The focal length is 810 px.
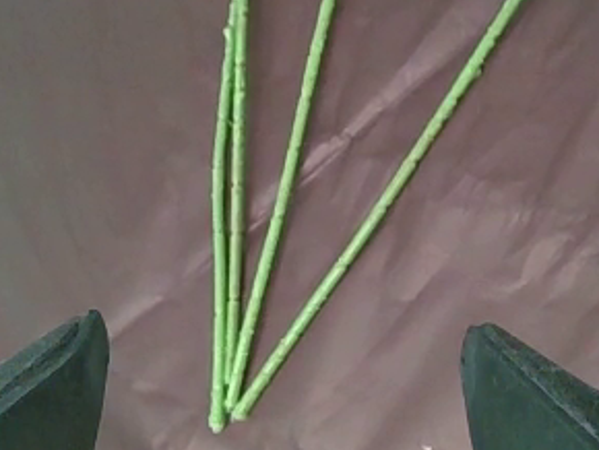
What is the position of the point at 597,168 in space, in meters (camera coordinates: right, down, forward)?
(0.104, -0.020, 0.285)

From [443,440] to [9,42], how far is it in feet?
1.148

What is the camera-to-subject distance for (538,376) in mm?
113

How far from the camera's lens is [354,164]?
34.2 cm

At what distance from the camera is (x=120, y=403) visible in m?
0.416

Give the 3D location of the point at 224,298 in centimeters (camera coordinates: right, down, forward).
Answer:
(-3.5, 3.4, 37.6)

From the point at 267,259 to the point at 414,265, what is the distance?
7.1 cm

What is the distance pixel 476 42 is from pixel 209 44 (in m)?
0.139

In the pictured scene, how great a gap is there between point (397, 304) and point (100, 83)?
0.702 ft

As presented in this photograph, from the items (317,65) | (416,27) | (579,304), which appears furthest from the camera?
(317,65)

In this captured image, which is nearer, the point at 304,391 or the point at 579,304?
the point at 579,304

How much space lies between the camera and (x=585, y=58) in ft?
0.949

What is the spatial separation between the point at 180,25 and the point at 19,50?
132mm

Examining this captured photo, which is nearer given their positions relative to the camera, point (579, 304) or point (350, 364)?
point (579, 304)

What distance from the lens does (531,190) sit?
0.978ft

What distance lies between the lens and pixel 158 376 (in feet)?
1.318

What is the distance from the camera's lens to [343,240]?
0.343 meters

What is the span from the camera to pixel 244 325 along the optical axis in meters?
0.367

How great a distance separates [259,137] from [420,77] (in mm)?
83

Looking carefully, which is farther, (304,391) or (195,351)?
(195,351)

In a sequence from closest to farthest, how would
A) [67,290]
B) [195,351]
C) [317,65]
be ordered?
1. [317,65]
2. [195,351]
3. [67,290]

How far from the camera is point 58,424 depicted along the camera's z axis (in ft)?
0.387

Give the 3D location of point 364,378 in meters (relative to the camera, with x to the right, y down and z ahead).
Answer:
(0.027, 0.063, 0.334)
